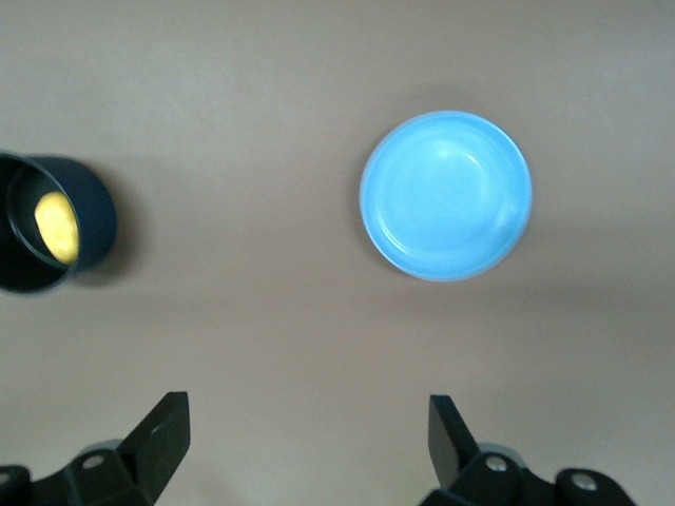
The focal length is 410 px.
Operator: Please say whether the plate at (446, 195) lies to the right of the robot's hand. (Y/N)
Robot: Y
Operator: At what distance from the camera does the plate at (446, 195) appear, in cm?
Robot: 49.6 cm
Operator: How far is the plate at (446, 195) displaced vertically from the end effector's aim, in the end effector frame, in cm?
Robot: 9.2 cm up
